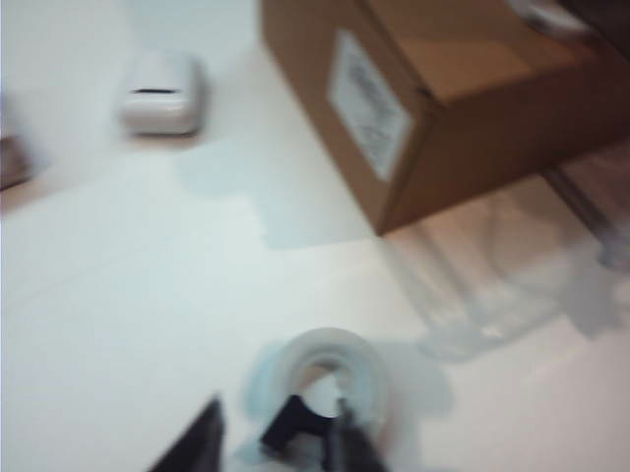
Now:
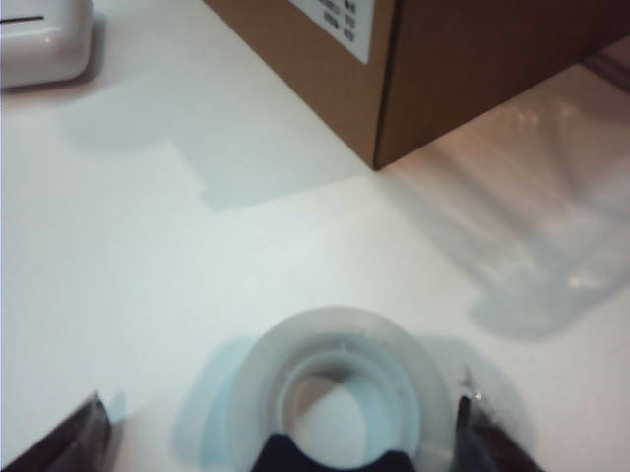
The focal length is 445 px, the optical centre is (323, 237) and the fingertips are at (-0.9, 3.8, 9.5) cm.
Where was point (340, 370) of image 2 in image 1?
[333, 364]
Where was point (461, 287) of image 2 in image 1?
[415, 324]
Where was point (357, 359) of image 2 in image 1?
[344, 360]
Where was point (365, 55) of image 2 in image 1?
[387, 178]
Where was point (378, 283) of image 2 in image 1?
[364, 315]
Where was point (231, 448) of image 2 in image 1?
[269, 399]
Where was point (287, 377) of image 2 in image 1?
[302, 365]
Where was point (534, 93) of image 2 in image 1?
[497, 193]
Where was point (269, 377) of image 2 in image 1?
[292, 363]
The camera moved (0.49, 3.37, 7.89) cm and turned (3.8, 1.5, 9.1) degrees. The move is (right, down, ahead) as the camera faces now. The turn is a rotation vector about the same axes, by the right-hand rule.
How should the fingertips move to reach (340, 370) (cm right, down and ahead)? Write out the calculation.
Match in image 1: (333, 364)
Lens distortion: small
Corrected for the turn = (333, 364) rotated by (-3.8, -1.5, -9.1) degrees = (344, 394)
Shift in y = 394 − 370 = 24 px
Pixels from centre = 394 − 237 = 157 px
Depth = (focal length × move down − pixels from centre × move ahead) / shift = (445 × 3.37 − 157 × 7.89) / 24 = (1499.65 − 1238.73) / 24 = 260.92 / 24 = 10.9 cm
Right of the camera = (x − centre x) × depth / focal length = (340 − 323) × 10.9 / 445 = 0.4 cm
Down from the camera = (y − centre y) × depth / focal length = (370 − 237) × 10.9 / 445 = 3.3 cm
From the fingertips = (right, down, depth) − fingertips = (0.4, 3.3, 10.9) − (-0.9, 3.8, 9.5) = (1.3, -0.5, 1.4) cm
Between the fingers? maybe
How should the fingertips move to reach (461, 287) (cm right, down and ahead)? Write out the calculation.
Match in image 1: (415, 324)
Lens distortion: small
Corrected for the turn = (415, 324) rotated by (-3.8, -1.5, -9.1) degrees = (419, 339)
Shift in y = 339 − 287 = 52 px
Pixels from centre = 339 − 237 = 102 px
Depth = (focal length × move down − pixels from centre × move ahead) / shift = (445 × 3.37 − 102 × 7.89) / 52 = (1499.65 − 804.78) / 52 = 694.87 / 52 = 13.4 cm
Right of the camera = (x − centre x) × depth / focal length = (461 − 323) × 13.4 / 445 = 4.2 cm
Down from the camera = (y − centre y) × depth / focal length = (287 − 237) × 13.4 / 445 = 1.5 cm
From the fingertips = (right, down, depth) − fingertips = (4.2, 1.5, 13.4) − (-0.9, 3.8, 9.5) = (5.1, -2.3, 3.9) cm
Between the fingers? no
